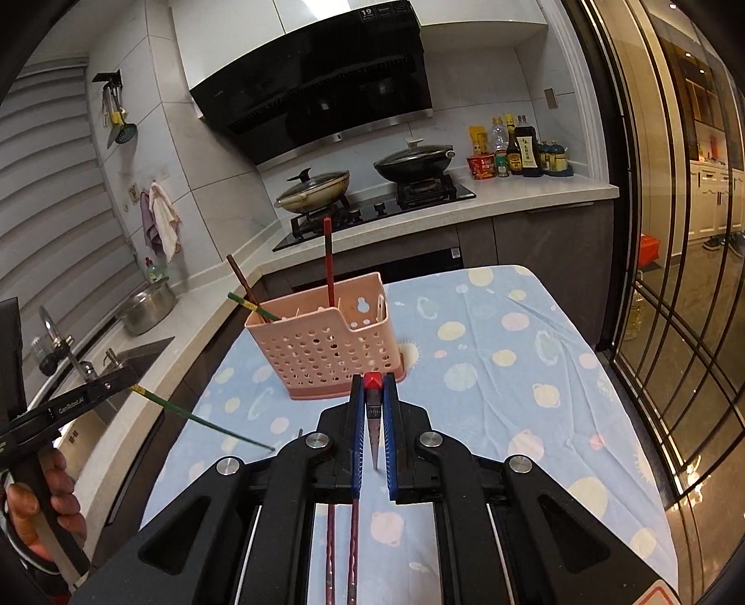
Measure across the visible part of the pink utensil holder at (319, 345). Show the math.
True size ≈ 15.7 cm
Edge pixels: (310, 290), (338, 396)
Size in the image = sqrt((338 - 310)^2 + (396 - 290)^2) = 110 px
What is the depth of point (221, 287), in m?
0.870
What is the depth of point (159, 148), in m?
0.702
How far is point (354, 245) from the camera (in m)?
0.886
